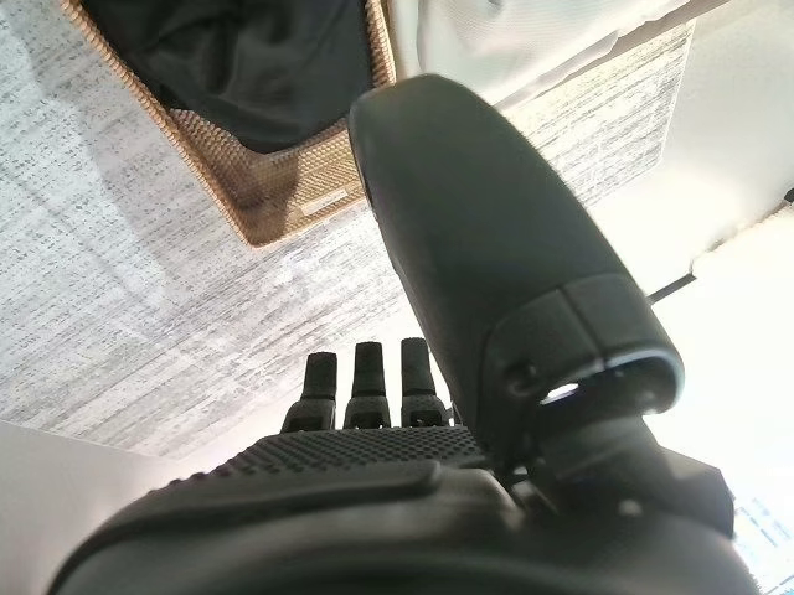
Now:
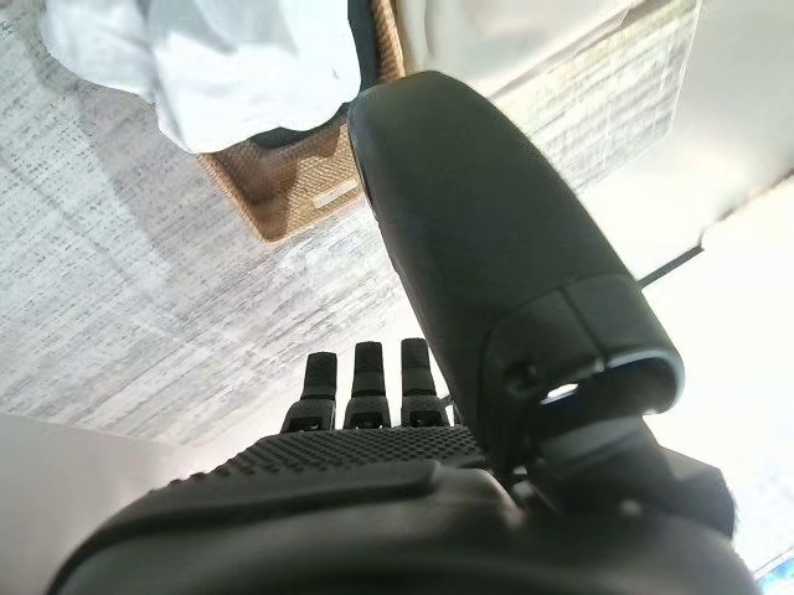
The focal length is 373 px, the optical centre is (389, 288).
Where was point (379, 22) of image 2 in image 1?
[372, 35]
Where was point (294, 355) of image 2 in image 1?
[280, 367]
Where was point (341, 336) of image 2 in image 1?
[329, 349]
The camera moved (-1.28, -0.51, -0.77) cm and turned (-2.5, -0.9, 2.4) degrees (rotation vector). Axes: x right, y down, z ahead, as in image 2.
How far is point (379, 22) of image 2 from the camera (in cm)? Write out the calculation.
In image 1: (372, 35)
Lens distortion: small
With the camera's turn undone = (372, 35) rotated by (2.5, 0.9, -2.4) degrees = (366, 12)
Parallax in x = 366 − 379 = -13 px
Pixels from centre = 366 − 389 = -23 px
Depth = (focal length × move right − pixels from centre × move ahead) / parallax = (373 × (-1.28) − (-23) × (-0.77)) / (-13) = (-477.44 − 17.71) / (-13) = -495.15 / (-13) = 38.1 cm
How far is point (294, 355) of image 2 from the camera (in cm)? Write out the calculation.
In image 1: (280, 367)
Lens distortion: small
With the camera's turn undone = (280, 367) rotated by (2.5, 0.9, -2.4) degrees = (290, 354)
Parallax in x = 290 − 294 = -4 px, too small to triangulate
Depth by eye ≈ 115.9 cm
